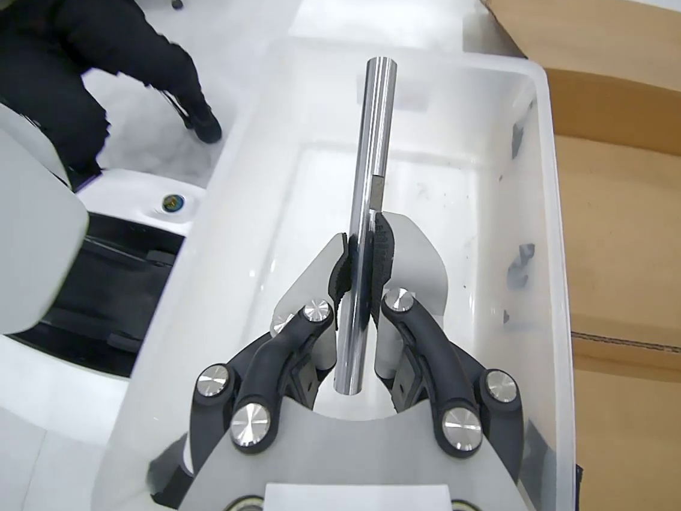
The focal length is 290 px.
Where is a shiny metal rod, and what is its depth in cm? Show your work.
Pixel: (374, 131)
Endpoints: (347, 395), (382, 57)
Apparent size = √((382 − 347)² + (395 − 57)²) = 340 px
True size ≈ 14.2 cm
Depth = focal length × true size ÷ apparent size = 290 × 14.2 ÷ 340 = 12.1 cm
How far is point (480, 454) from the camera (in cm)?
5.4
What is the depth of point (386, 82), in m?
0.12
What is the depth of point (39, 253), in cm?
24.7
